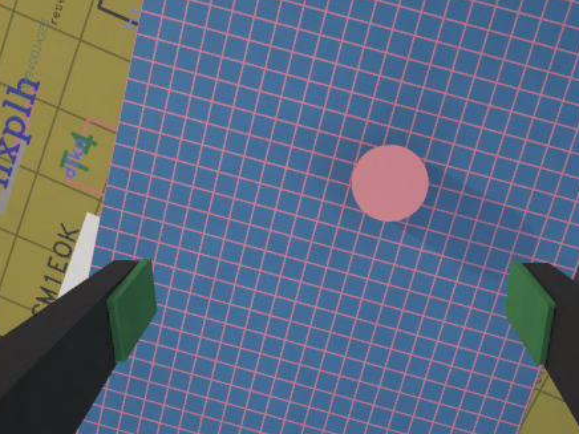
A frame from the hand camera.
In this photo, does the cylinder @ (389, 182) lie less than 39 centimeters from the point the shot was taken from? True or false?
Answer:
true
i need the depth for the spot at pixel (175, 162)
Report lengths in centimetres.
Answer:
30.8 centimeters
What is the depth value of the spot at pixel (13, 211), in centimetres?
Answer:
32.4 centimeters
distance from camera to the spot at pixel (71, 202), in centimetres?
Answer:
31.9 centimeters
